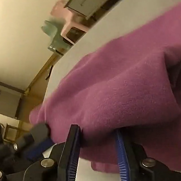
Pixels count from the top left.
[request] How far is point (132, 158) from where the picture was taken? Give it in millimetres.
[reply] About 76 millimetres
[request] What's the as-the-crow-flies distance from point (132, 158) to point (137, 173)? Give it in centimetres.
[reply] About 1.0 centimetres
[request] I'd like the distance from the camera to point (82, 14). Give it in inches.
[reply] About 70.9 inches
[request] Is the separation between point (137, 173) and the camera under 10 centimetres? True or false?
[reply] True
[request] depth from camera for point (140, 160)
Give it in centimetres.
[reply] About 7.5 centimetres
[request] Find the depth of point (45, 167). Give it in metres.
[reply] About 0.069 metres
